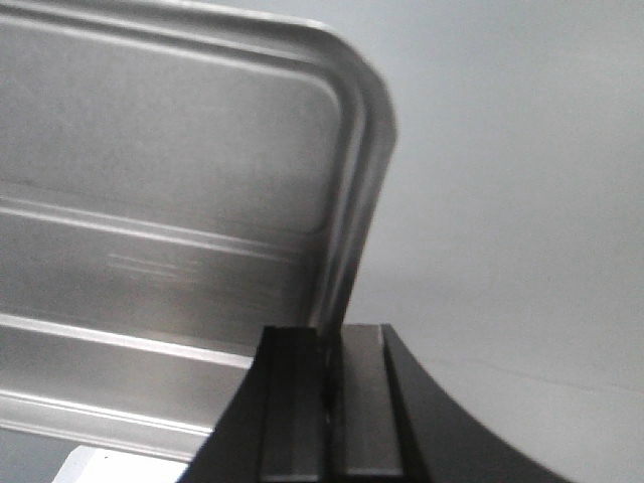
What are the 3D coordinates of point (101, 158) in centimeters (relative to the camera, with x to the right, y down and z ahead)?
(-5.6, -1.7, 12.7)

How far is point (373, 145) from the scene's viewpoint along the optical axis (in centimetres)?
10.9

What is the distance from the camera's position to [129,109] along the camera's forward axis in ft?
0.385

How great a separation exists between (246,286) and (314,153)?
4.7 centimetres

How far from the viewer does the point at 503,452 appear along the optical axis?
0.226 ft

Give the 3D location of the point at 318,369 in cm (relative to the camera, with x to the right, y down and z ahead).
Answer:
(-0.1, 2.8, 9.6)

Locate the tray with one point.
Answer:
(162, 201)

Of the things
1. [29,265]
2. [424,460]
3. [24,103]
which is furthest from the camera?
[29,265]

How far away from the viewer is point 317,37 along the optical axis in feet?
0.335

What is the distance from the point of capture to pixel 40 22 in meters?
0.110

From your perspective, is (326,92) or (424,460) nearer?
(424,460)

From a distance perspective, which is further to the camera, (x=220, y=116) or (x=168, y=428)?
(x=168, y=428)

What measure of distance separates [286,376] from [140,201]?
67 millimetres

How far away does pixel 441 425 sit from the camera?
7.6 centimetres

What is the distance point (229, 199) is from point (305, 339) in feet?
0.145

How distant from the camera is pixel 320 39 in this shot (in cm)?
10.2

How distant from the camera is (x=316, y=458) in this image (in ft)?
0.246

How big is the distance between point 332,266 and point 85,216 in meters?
0.069
